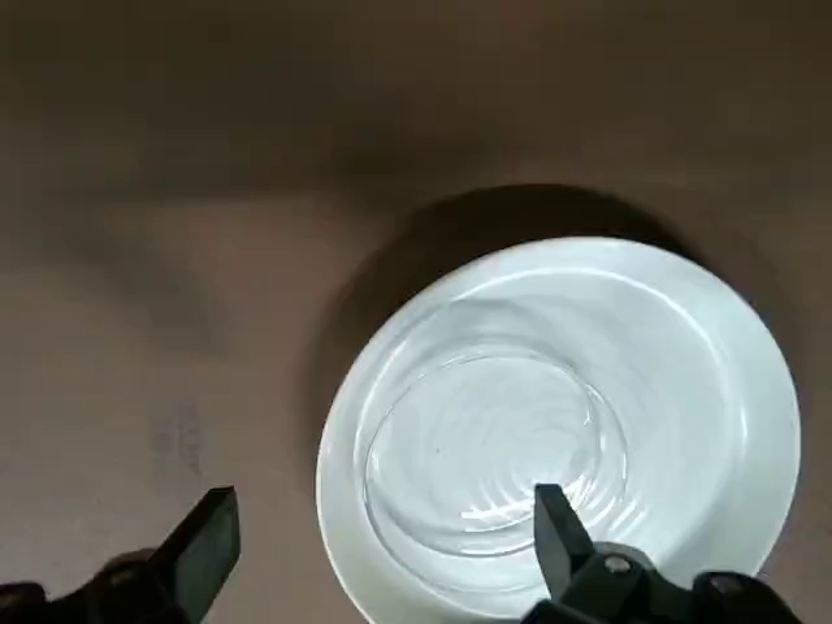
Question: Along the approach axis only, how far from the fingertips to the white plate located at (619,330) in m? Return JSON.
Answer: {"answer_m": 0.045}

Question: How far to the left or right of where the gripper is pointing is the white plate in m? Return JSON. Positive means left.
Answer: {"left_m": -0.087}

